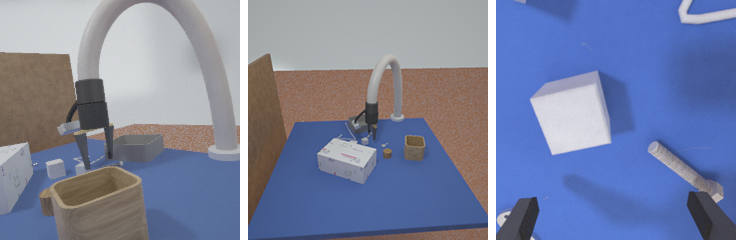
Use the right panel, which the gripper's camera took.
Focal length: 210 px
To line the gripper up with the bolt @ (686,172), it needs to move 1.8 inches to the right.
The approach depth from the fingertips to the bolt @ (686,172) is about 0.7 inches.
